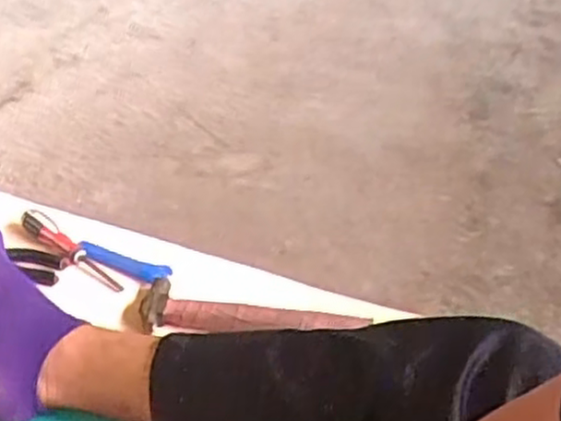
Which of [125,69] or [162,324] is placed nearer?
[162,324]

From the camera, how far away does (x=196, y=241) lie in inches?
34.81

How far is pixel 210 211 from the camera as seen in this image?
0.95 meters

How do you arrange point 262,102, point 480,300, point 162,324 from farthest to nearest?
1. point 262,102
2. point 480,300
3. point 162,324

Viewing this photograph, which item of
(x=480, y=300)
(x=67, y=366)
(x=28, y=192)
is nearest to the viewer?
(x=67, y=366)

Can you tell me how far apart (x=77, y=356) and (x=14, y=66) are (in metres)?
0.70

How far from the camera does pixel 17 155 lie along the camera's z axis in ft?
3.39

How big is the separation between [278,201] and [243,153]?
0.385ft

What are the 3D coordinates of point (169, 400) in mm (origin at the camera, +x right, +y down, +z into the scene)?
(-102, 175, 665)

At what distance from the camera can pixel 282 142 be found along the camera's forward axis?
1.05 m

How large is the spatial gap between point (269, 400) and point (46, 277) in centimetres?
35.6

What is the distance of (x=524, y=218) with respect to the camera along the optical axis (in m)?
0.94

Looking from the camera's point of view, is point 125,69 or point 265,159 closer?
point 265,159

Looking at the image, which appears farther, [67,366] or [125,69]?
[125,69]

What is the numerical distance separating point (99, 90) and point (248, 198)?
1.201 feet

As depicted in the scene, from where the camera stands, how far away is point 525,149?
1.02m

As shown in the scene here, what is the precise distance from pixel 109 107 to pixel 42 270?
34.0 centimetres

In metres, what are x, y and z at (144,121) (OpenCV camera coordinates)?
(-0.208, -0.136, 1.103)

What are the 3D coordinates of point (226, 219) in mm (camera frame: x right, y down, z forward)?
(-70, 11, 933)

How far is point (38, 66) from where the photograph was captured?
121.5 cm

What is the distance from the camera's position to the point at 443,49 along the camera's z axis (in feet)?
3.78

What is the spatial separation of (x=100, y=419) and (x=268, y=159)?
459 millimetres

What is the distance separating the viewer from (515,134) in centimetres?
103.5
